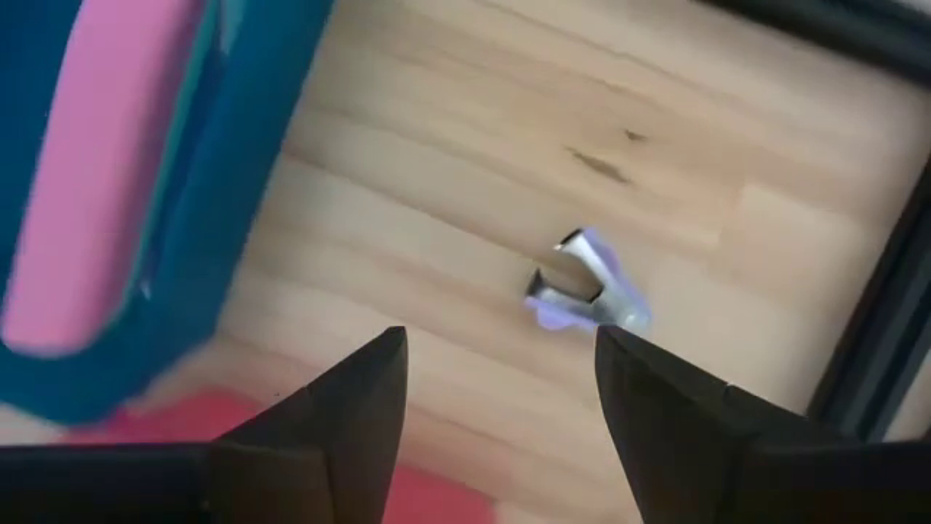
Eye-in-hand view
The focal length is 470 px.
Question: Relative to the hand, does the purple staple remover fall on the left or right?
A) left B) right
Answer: B

